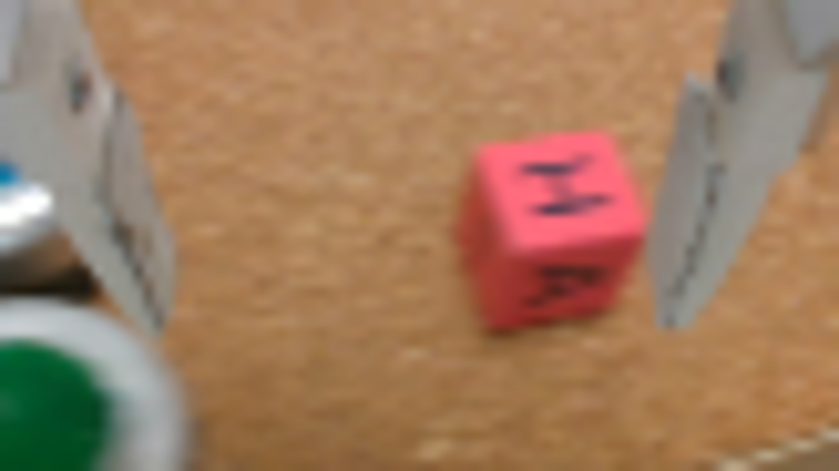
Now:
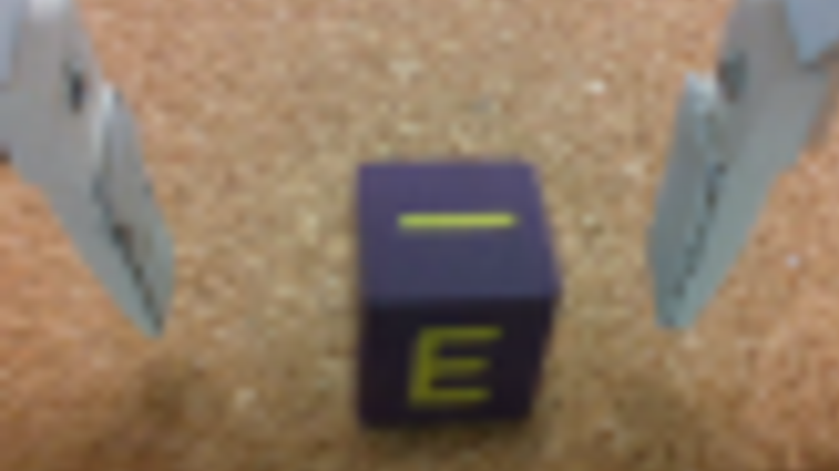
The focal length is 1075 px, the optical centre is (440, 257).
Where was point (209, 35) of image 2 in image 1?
[631, 36]
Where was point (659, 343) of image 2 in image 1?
out of view
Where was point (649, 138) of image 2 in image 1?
out of view
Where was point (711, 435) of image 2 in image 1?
out of view
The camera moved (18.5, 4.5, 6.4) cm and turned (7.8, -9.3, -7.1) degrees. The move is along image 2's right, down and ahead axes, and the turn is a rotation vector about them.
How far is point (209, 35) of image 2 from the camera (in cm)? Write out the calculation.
Match in image 1: (631, 36)
Lens distortion: small
With the camera's turn undone = (631, 36) rotated by (-7.8, 9.3, 7.1) degrees = (831, 216)
Parallax in x = 831 − 209 = 622 px
Pixels from centre = 831 − 440 = 391 px
Depth = (focal length × move right − pixels from centre × move ahead) / parallax = (1075 × 18.5 − 391 × 6.4) / 622 = (19887.5 − 2502.4) / 622 = 17385.1 / 622 = 28.0 cm
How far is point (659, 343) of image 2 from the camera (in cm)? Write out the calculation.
Match in image 1: out of view, so can't triangulate
Estimated depth ≈ 22.2 cm
